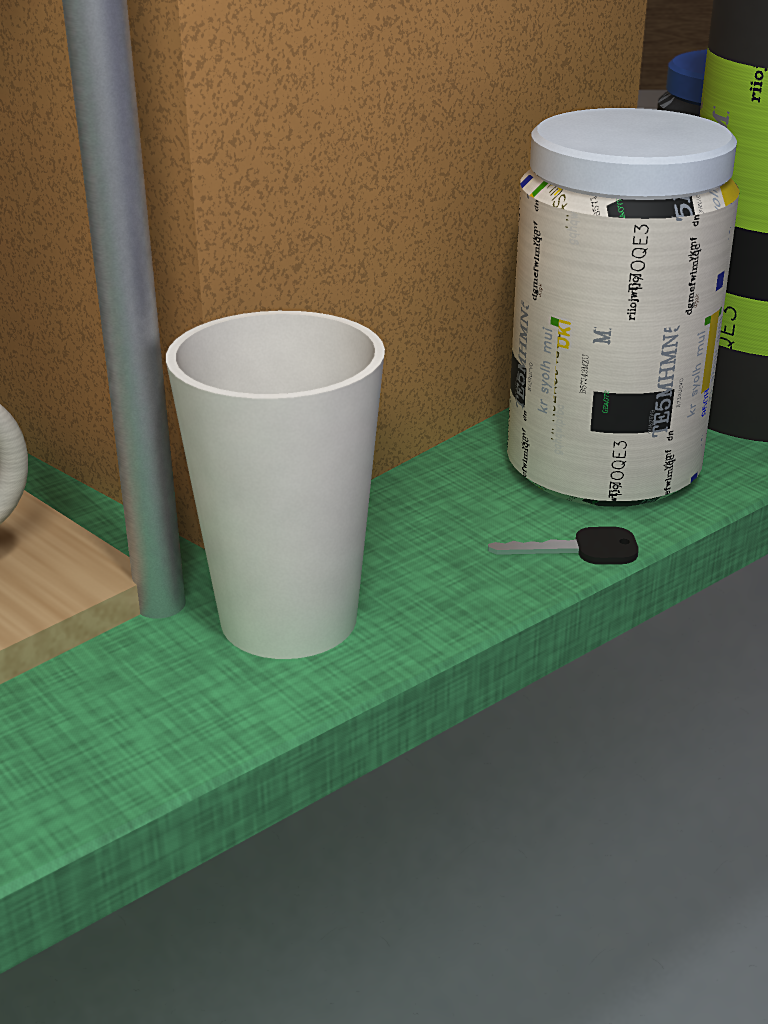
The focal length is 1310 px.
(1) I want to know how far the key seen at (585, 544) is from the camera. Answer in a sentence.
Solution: From where the picture was taken, the key seen at (585, 544) is about 49.2 centimetres away.
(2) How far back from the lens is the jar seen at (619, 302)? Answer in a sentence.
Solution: As far as I can tell, the jar seen at (619, 302) is 47.3 centimetres from the camera.
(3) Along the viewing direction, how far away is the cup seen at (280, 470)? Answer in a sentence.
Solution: The cup seen at (280, 470) is at a depth of 39.2 centimetres.
